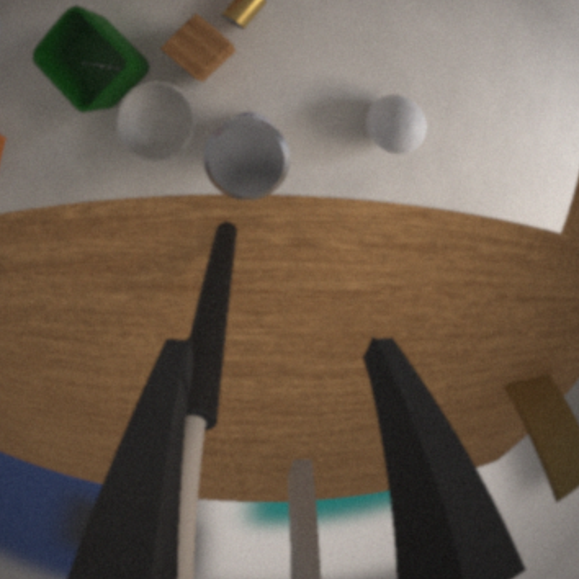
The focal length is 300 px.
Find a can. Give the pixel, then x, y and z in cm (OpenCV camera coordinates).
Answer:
[247,157], at (-2.3, -7.8, 16.6)

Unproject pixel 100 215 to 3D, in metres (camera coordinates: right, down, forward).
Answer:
(-0.808, -0.329, 1.103)

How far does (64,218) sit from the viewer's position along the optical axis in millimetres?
1078

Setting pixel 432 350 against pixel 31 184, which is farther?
pixel 432 350

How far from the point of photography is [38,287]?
1261 mm

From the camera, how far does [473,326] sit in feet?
5.709

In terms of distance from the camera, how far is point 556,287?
1.654 meters

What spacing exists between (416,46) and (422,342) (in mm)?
1777

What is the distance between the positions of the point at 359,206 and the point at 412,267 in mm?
446

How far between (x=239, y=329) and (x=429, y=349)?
1211 millimetres

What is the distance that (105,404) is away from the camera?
1915mm

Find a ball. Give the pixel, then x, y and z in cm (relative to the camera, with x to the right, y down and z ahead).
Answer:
(396, 125), at (9.9, -14.2, 23.0)

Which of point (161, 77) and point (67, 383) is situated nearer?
point (161, 77)

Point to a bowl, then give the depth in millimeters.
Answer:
(156, 121), 249 millimeters

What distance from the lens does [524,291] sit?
5.344 ft

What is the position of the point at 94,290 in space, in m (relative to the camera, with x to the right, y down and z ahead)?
(-0.991, 0.004, 1.319)

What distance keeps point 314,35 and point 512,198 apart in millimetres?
331

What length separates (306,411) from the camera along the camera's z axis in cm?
206.8

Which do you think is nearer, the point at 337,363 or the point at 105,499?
the point at 105,499

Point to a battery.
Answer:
(247, 2)

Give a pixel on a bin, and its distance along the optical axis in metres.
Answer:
(89, 46), 0.186 metres

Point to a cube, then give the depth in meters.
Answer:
(198,48), 0.185 meters

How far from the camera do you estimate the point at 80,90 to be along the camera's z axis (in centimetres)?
19.8
